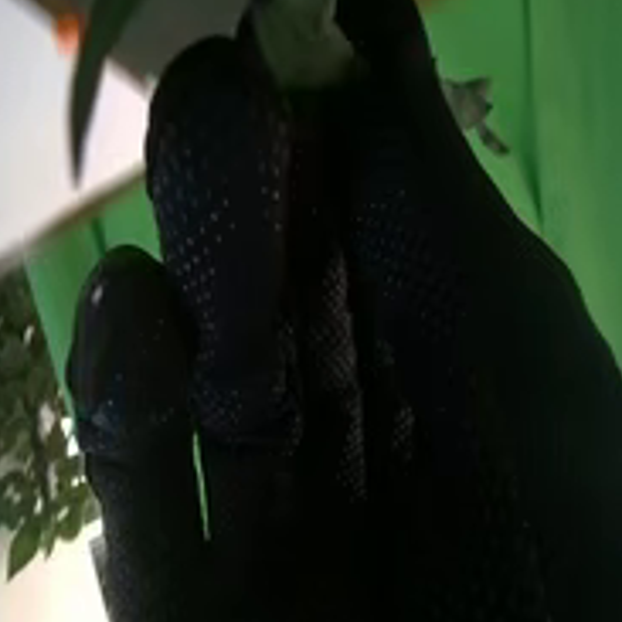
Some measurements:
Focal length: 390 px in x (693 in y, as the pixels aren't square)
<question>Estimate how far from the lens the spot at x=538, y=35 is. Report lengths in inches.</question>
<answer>Maybe 42.7in.</answer>
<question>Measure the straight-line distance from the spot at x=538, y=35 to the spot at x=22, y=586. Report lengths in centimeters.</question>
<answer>Looks like 341.5cm.</answer>
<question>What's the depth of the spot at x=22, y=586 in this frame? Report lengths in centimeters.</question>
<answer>Around 260.1cm.</answer>
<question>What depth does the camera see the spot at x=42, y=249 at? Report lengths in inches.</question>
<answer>The spot at x=42, y=249 sits about 17.5in away.</answer>
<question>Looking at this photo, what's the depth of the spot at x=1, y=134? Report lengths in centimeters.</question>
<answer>About 21.9cm.</answer>
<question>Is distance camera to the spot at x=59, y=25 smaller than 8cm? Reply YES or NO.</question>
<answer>NO</answer>
